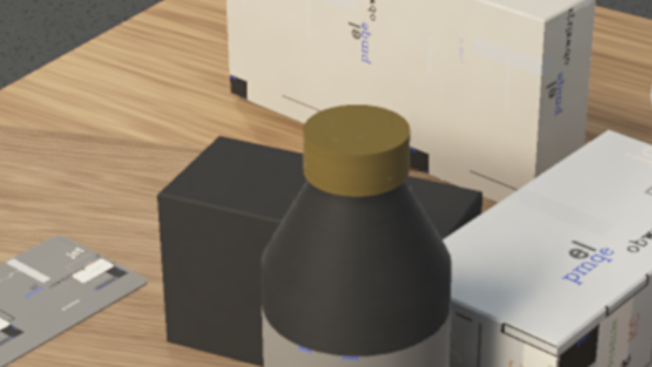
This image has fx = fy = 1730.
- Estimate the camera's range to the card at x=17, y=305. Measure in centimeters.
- 66.2 centimetres.
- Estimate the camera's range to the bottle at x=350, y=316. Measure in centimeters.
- 48.1 centimetres.
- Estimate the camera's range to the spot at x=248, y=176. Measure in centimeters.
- 61.8 centimetres.
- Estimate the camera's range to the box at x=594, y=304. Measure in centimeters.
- 53.5 centimetres.
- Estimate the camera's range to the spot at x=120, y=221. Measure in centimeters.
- 71.7 centimetres.
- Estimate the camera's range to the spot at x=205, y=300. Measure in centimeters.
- 62.3 centimetres.
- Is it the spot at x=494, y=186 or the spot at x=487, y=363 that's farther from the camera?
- The spot at x=494, y=186.
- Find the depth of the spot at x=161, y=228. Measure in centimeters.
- 61.6 centimetres.
